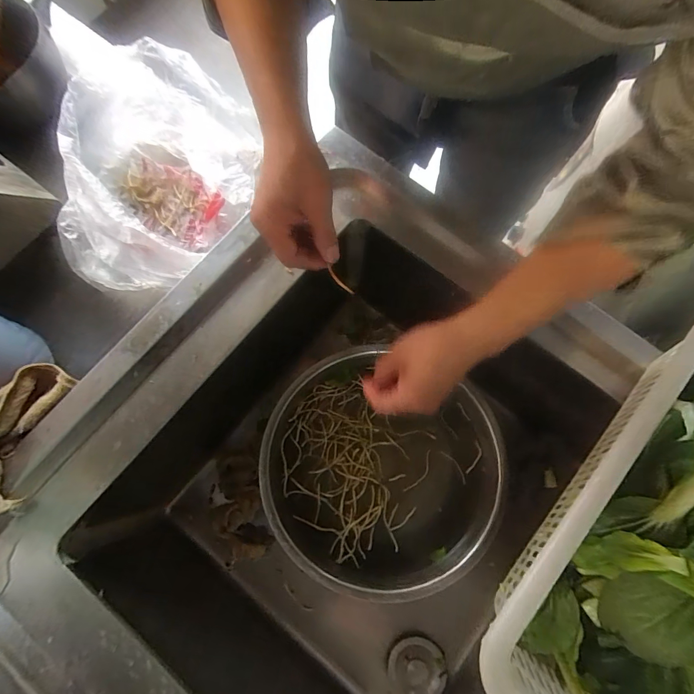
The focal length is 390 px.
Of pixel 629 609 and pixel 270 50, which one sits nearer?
pixel 629 609

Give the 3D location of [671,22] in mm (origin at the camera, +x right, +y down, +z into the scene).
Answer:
(155, -155, 190)

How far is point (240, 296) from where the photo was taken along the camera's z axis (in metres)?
0.457

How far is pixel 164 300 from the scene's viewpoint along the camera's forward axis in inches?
17.70

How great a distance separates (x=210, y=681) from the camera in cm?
48.5

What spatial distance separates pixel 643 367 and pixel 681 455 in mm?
145

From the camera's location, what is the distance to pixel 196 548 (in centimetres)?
60.5

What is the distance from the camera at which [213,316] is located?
45.3 centimetres

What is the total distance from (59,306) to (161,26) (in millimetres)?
1388

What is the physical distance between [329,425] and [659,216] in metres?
0.453

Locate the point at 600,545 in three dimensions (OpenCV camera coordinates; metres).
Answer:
(0.208, 0.163, 0.316)

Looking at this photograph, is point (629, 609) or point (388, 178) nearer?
point (629, 609)

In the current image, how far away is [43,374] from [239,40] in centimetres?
39.6

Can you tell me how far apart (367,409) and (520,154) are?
394 mm

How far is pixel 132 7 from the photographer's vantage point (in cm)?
132.2

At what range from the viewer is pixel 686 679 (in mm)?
285

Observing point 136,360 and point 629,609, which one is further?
point 136,360

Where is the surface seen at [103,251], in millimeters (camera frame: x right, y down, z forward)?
(-293, -115, 476)

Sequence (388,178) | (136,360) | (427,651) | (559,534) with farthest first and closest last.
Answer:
(427,651) → (388,178) → (136,360) → (559,534)

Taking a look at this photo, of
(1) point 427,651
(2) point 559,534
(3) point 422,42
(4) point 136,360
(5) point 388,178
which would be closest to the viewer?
(2) point 559,534

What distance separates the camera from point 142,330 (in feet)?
1.448

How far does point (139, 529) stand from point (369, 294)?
1.677 feet

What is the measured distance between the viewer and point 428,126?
21.16 inches
